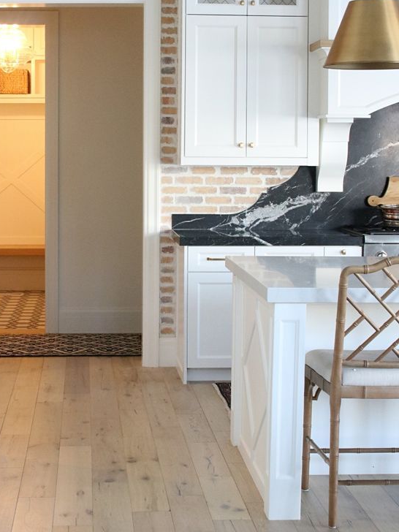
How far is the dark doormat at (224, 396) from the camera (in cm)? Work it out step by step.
Edge pixels: (214, 383), (230, 409)
Real size ≈ 17.6 cm
Size in the image = √((230 − 214)² + (409 − 383)²) = 31 px
Focal length ≈ 790 px
Depth = focal length × real size / size in the image = 790 × 17.6 / 31 = 448.5 cm
